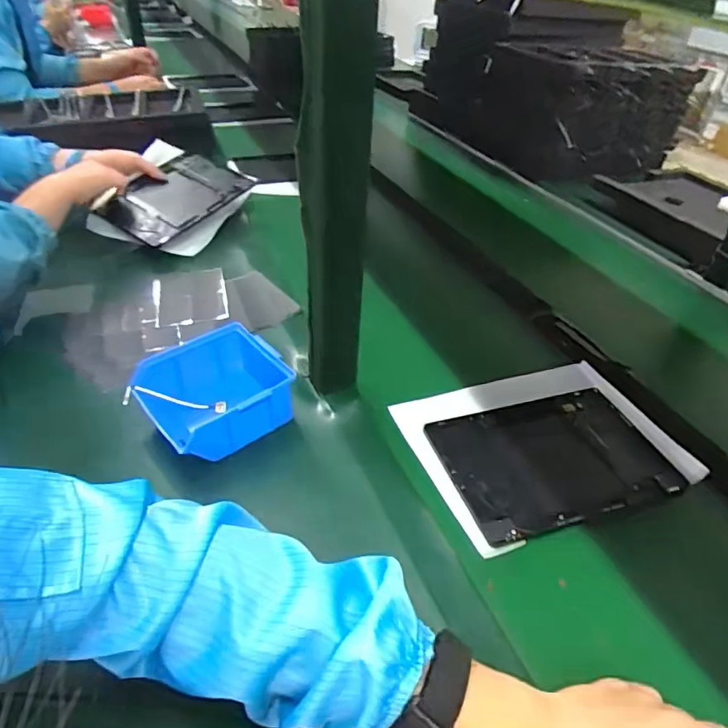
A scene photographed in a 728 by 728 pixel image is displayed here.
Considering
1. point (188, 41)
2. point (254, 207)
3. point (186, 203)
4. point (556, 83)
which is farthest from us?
point (188, 41)

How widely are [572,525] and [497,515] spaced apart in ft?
0.229

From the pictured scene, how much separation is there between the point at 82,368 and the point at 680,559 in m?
0.661

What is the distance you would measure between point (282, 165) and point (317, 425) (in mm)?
815

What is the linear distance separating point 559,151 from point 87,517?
1.321 meters

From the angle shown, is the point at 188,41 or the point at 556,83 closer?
the point at 556,83

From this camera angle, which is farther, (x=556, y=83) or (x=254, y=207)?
(x=556, y=83)

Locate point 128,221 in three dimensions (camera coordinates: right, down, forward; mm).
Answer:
(-368, -223, 816)

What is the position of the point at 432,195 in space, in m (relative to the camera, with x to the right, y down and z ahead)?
(0.164, -0.405, 1.257)

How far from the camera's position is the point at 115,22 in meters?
1.960

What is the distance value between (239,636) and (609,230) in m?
0.971

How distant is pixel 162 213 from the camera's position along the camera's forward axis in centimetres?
83.7

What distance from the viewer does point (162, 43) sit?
2.133m

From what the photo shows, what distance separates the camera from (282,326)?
0.699 m

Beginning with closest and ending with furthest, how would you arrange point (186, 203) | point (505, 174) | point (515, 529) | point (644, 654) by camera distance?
point (644, 654) < point (515, 529) < point (186, 203) < point (505, 174)

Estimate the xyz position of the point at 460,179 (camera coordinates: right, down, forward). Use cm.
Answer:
(22.8, -43.6, 123.6)

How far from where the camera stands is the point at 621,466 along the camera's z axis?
1.807 ft

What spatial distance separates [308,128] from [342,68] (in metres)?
0.189

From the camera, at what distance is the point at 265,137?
4.242 ft

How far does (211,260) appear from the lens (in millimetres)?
817

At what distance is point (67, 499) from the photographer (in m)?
0.285

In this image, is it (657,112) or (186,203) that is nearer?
(186,203)

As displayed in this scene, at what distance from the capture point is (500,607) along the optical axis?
1.413ft
